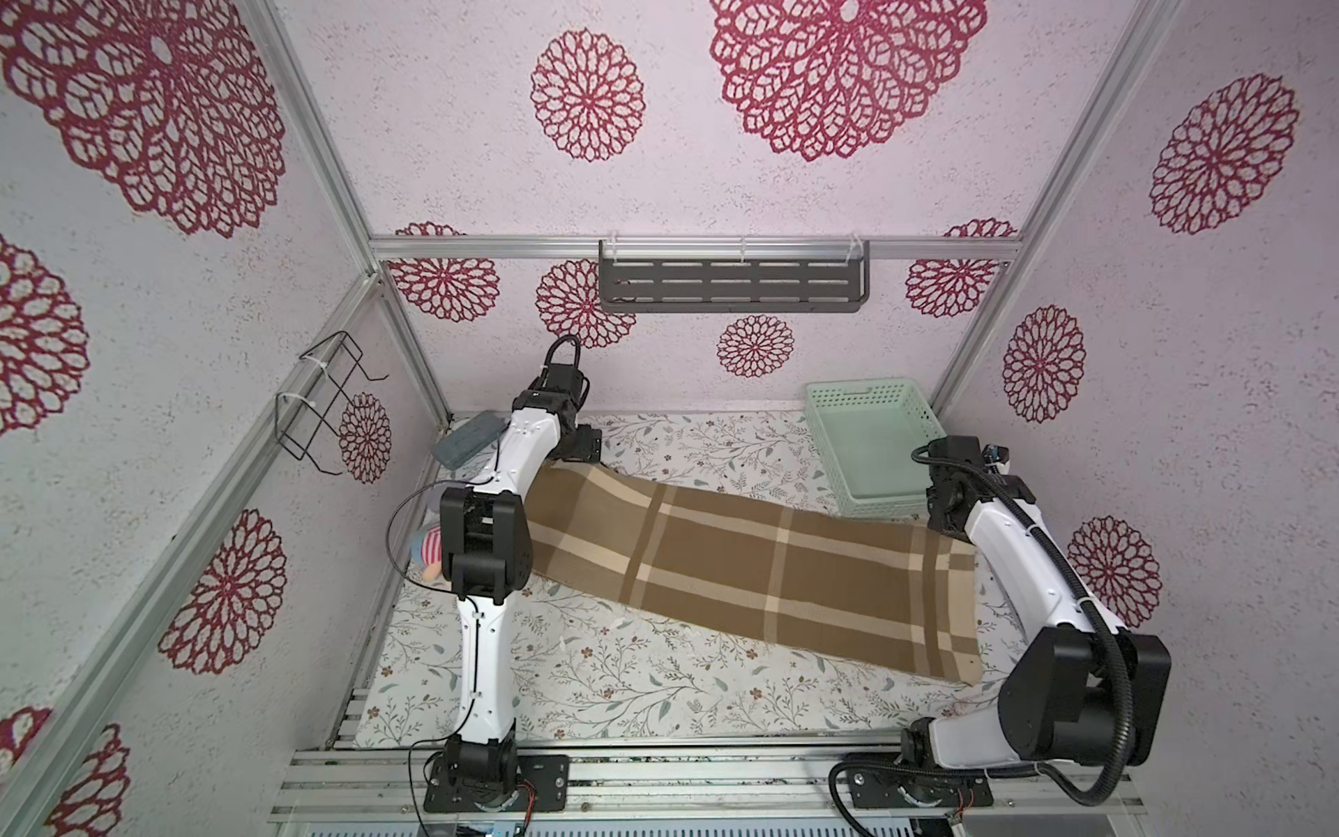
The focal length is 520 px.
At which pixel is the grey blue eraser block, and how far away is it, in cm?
(463, 443), 114.7 cm
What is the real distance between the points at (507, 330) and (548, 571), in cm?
51.7
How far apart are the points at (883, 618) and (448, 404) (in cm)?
105.8
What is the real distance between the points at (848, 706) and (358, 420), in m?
0.980
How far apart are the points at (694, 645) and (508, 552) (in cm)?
42.5
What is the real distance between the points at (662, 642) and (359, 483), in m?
0.624
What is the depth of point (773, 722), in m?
0.812
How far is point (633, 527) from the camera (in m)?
1.006
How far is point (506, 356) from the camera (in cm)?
114.8
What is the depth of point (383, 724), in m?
0.811
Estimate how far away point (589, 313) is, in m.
1.078
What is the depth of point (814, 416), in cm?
113.3
